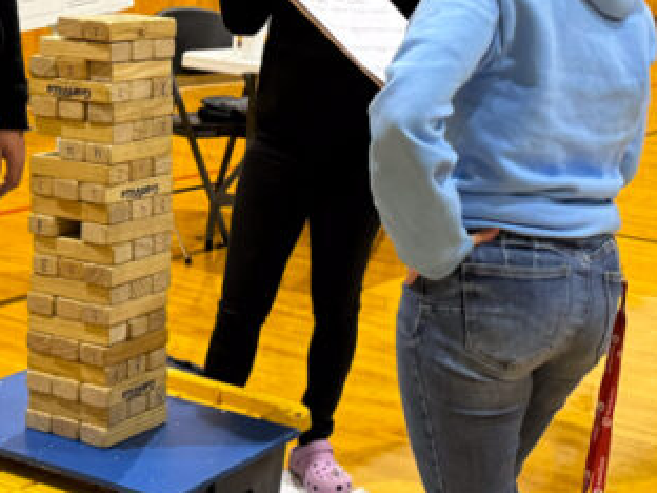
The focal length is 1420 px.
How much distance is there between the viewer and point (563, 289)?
1858 mm

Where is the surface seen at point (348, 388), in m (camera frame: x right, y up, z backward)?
(0.05, -0.40, -4.11)

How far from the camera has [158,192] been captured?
2.53 meters

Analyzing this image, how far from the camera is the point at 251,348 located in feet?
10.4

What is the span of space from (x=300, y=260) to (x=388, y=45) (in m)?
2.77

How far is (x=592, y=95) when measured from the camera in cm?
185

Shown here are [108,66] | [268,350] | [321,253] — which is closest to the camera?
[108,66]

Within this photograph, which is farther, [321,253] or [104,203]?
[321,253]

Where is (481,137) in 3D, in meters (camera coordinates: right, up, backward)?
(0.20, 0.14, -1.83)

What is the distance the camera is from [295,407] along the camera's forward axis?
2.76 metres

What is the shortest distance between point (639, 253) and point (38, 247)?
3947 mm

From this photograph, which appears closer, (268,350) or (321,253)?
(321,253)

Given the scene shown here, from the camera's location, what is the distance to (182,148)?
25.5ft

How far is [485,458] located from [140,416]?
842 millimetres

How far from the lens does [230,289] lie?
3123 millimetres

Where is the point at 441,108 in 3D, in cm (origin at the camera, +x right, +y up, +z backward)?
(13, 17, -171)

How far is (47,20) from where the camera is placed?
612cm

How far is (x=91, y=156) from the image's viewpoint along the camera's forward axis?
2413mm

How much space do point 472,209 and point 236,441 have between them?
0.92 meters

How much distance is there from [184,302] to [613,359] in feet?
9.39

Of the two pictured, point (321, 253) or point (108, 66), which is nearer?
point (108, 66)

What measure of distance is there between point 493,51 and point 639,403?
2550 millimetres

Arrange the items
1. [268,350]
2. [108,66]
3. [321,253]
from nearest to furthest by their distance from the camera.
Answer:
[108,66], [321,253], [268,350]
